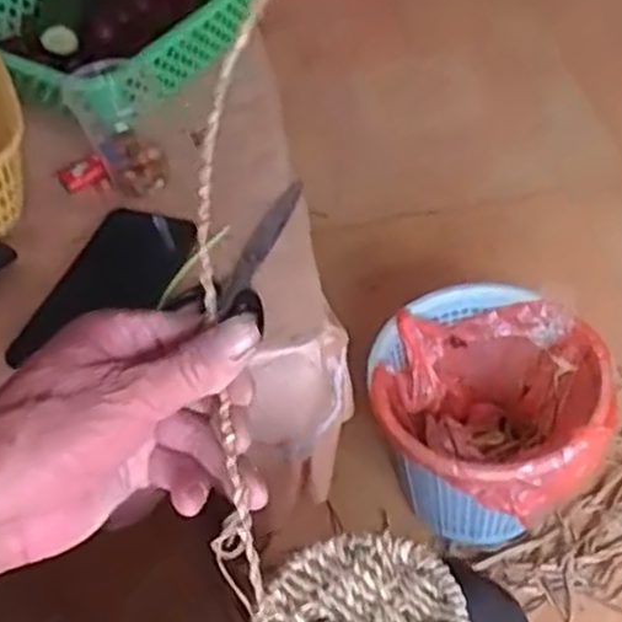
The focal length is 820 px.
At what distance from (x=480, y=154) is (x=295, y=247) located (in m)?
0.83

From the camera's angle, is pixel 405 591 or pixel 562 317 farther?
pixel 562 317

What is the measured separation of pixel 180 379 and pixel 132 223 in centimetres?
36.6

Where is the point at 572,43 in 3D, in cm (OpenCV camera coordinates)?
(48.4, -48.2, 155.0)

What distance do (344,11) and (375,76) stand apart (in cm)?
18.8

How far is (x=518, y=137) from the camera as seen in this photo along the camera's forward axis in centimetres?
142.4

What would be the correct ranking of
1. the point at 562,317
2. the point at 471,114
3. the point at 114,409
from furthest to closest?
the point at 471,114, the point at 562,317, the point at 114,409

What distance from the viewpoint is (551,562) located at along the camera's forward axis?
88.2cm

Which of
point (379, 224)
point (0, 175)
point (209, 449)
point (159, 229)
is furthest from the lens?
point (379, 224)

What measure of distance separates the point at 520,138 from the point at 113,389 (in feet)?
3.97

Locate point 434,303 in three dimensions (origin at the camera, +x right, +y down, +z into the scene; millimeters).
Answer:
(137, -7, 901)

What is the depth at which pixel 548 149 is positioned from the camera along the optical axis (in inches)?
54.50

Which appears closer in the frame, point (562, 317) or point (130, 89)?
point (130, 89)

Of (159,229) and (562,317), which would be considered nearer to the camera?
(159,229)

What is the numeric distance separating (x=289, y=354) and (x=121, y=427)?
0.854ft

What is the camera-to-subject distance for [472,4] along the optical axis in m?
1.67

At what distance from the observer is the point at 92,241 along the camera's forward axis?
0.68 meters

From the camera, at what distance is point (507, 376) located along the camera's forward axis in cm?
97.2

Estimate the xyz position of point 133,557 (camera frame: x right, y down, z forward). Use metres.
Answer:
(-0.197, 0.277, 0.918)

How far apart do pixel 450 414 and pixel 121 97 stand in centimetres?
49.6

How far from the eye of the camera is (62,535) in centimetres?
34.5

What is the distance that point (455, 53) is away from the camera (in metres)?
1.61

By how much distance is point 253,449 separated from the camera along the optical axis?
63.4 centimetres
